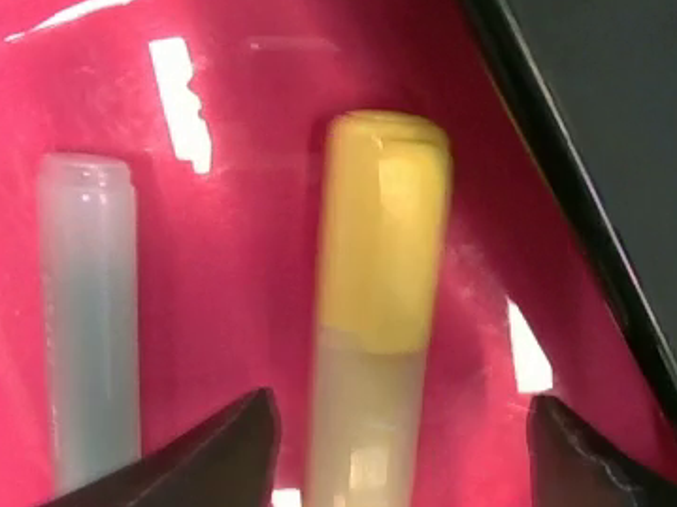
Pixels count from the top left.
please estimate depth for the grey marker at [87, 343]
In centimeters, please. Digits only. 14.2
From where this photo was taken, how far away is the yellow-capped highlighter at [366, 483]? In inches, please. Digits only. 5.7
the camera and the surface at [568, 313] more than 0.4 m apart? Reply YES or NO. NO
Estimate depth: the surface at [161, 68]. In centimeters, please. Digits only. 14.4
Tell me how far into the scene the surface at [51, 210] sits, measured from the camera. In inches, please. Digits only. 5.4
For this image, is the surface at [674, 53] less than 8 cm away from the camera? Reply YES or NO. NO
